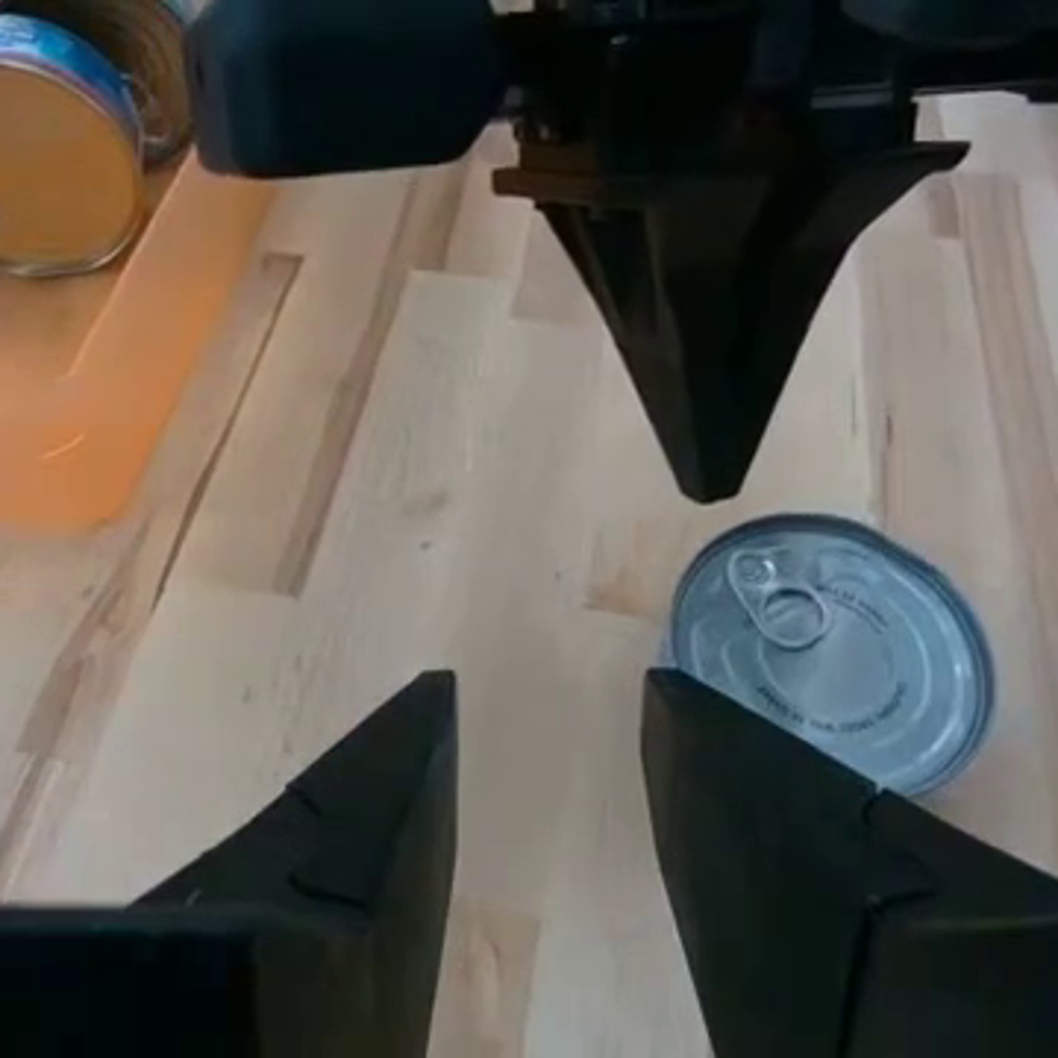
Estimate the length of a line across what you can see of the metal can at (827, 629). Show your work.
Real size ≈ 8.4 cm
Edges: (699, 555), (987, 721)
Apparent size = sqrt((987 - 699)^2 + (721 - 555)^2) = 332 px
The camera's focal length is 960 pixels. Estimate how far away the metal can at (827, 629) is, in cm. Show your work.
Depth = focal length * real size / apparent size = 960 * 8.4 / 332 = 24.3 cm
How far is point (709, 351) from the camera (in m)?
0.18
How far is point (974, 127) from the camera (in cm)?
43.6
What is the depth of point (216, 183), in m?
0.34
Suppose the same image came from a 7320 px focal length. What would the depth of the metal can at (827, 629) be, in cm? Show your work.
Depth = focal length * real size / apparent size = 7320 * 8.4 / 332 = 185.2 cm
